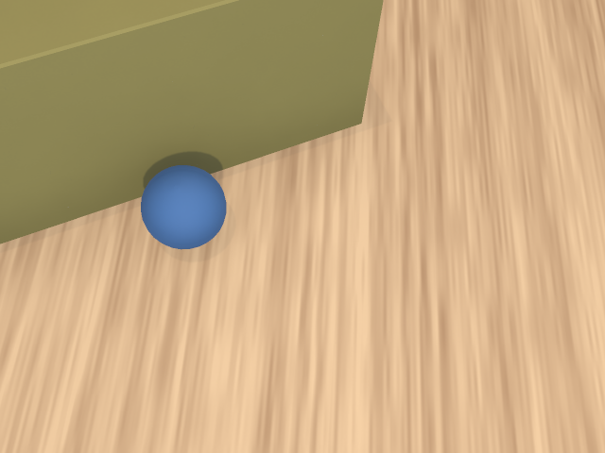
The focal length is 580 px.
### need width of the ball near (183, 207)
Around 3.3 cm.

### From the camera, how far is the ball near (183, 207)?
Around 22.4 cm.

